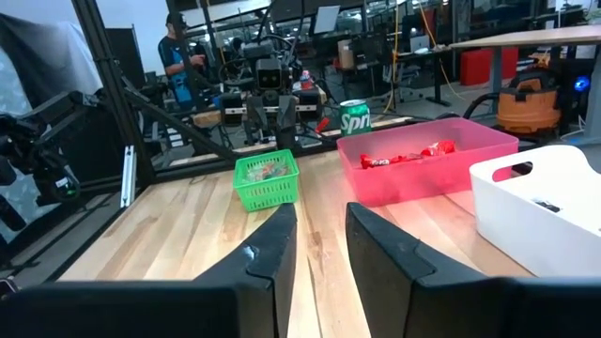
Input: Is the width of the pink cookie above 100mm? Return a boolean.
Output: I don't see the pink cookie anywhere in the frame.
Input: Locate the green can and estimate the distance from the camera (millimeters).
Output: (355, 116), 626mm
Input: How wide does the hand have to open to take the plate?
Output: There isn't a plate in this view.
